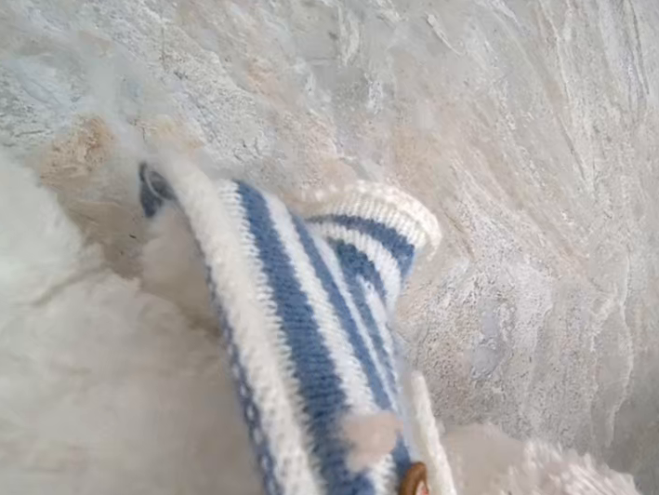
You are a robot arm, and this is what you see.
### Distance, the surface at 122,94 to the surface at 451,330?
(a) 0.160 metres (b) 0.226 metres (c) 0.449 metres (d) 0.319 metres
a

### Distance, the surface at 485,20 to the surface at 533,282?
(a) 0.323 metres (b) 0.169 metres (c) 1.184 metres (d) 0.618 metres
b

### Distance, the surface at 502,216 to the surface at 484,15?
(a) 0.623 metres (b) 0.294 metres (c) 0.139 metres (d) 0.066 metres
c

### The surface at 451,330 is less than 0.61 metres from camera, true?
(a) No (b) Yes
b

